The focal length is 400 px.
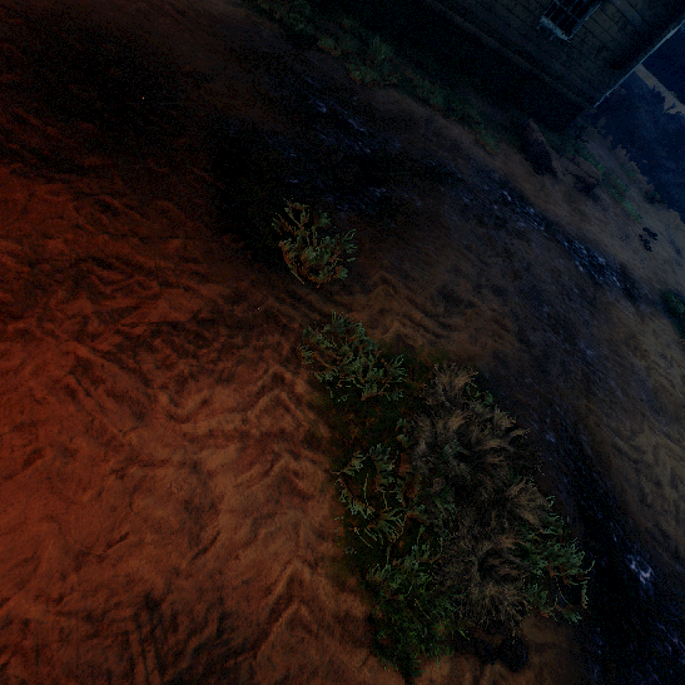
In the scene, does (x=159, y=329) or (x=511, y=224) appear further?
(x=511, y=224)

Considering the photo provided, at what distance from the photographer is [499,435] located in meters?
3.55

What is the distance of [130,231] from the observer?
10.3 feet

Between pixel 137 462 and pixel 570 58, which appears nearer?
pixel 137 462

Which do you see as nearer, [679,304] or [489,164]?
[489,164]

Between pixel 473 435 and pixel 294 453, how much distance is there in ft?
5.10

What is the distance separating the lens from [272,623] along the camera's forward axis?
2283 mm

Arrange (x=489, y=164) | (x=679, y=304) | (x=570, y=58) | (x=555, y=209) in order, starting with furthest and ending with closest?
(x=570, y=58) → (x=679, y=304) → (x=555, y=209) → (x=489, y=164)

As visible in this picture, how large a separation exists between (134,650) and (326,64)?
7993mm

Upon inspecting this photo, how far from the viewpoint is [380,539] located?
114 inches

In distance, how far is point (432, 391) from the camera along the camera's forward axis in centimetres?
326

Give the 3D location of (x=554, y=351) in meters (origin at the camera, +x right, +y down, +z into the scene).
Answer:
(2.90, 0.12, 5.67)

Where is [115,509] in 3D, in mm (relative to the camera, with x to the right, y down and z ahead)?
(-1261, 923, 2161)

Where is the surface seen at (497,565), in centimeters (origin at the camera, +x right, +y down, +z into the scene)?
(112, 162, 296)

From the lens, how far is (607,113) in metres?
17.9

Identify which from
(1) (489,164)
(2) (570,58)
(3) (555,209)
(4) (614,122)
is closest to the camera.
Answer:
(1) (489,164)

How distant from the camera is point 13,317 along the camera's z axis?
236cm

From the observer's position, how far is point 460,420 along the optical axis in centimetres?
337

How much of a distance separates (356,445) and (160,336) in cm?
169

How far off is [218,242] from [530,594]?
3912 millimetres

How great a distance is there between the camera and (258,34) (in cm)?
610

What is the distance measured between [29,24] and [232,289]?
332 cm

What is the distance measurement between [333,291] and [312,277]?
0.28 m
